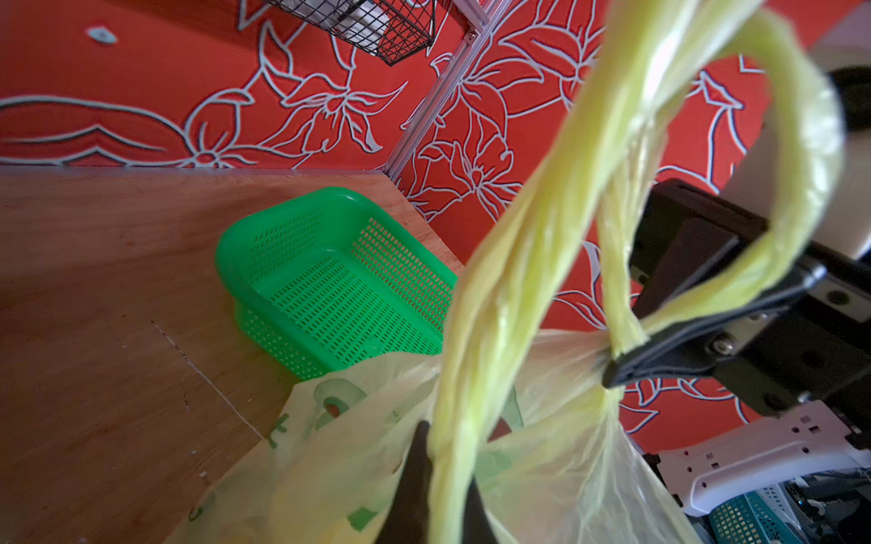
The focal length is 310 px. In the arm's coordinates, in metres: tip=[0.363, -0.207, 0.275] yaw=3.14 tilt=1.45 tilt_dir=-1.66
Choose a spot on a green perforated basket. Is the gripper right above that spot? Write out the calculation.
Green perforated basket: at (340, 289)
Where the gripper would land: (441, 435)
Offset right in the picture ≈ -0.010 m
Offset up in the picture ≈ 0.301 m
Picture right, in the arm's axes = (cos(yaw), sin(yaw)) = (cos(3.14), sin(3.14)) = (-1.000, 0.002)
Picture up, in the arm's axes = (-sin(yaw), cos(yaw)) = (-0.002, -1.000)
Move = offset right × picture right + offset up × picture up = -0.010 × (-1.000, 0.002) + 0.301 × (-0.002, -1.000) = (0.009, -0.301) m
Target = tip + move = (0.363, -0.207) + (0.009, -0.301) = (0.372, -0.508) m
Distance to move = √(0.009² + (-0.301)²) = 0.301 m
Lined up (within 0.02 m)? 0.301 ≥ 0.02, so no
